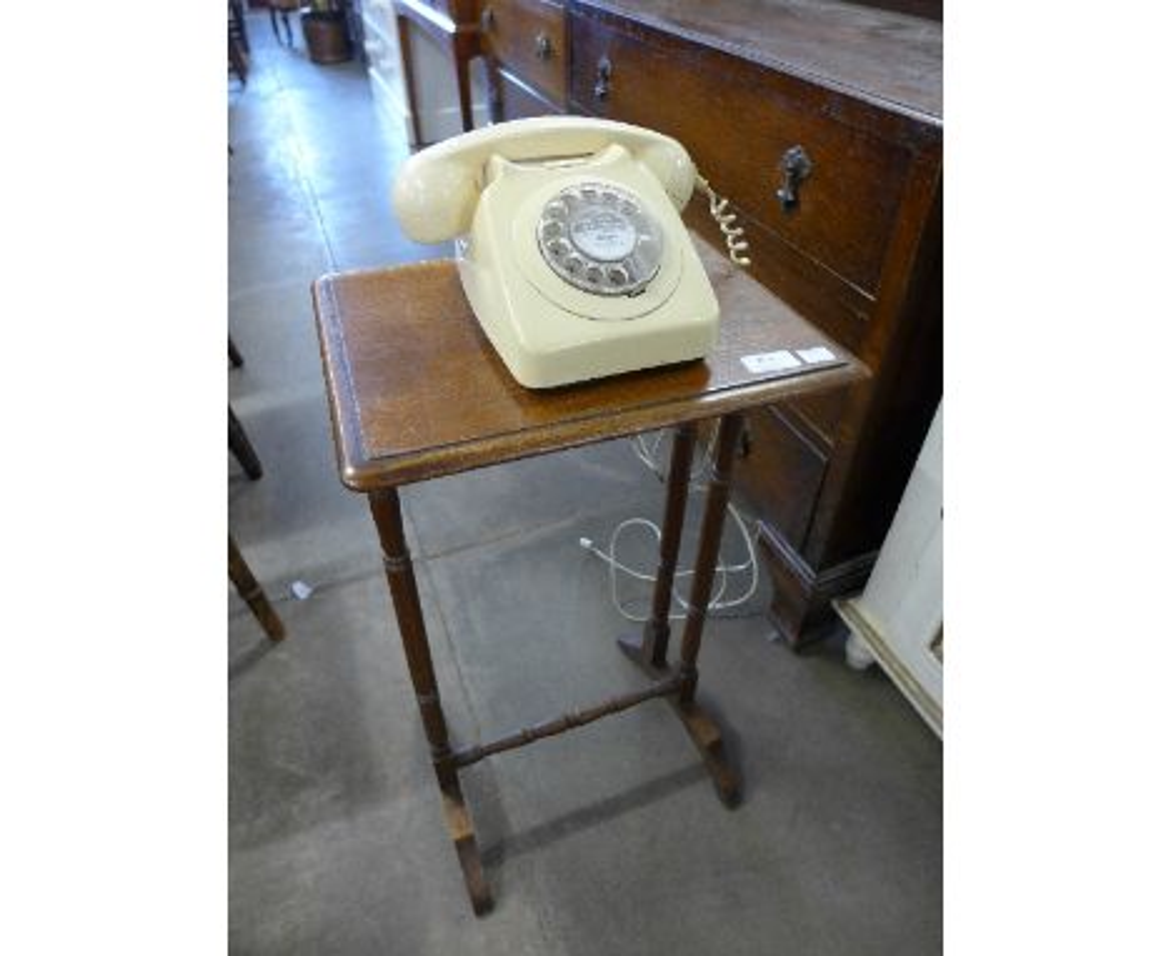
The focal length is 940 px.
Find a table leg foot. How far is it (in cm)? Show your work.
Position in the image: (466, 849)
Edge pixels: (449, 787), (484, 912)
Size in pixels = √((484 − 449)² + (912 − 787)²) = 130 px
True size ≈ 14.1 cm
Depth = focal length × true size / size in pixels = 940 × 14.1 / 130 = 102.0 cm
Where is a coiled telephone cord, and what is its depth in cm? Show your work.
Position in the image: (726, 223)
Edge pixels: (696, 173), (746, 264)
Size in pixels = √((746 − 696)² + (264 − 173)²) = 104 px
True size ≈ 9.2 cm
Depth = focal length × true size / size in pixels = 940 × 9.2 / 104 = 83.2 cm
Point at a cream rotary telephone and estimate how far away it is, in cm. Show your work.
Position in the image: (571, 244)
Edge pixels: (414, 156), (716, 331)
Size in pixels = √((716 − 414)² + (331 − 156)²) = 349 px
True size ≈ 25.0 cm
Depth = focal length × true size / size in pixels = 940 × 25.0 / 349 = 67.3 cm
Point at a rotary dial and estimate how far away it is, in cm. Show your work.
Position in the image: (599, 239)
Edge pixels: (544, 208), (656, 271)
Size in pixels = √((656 − 544)² + (271 − 208)²) = 129 px
True size ≈ 9.2 cm
Depth = focal length × true size / size in pixels = 940 × 9.2 / 129 = 67.0 cm
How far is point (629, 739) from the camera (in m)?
1.170
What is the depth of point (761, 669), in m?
1.262
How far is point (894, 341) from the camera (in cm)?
90.6
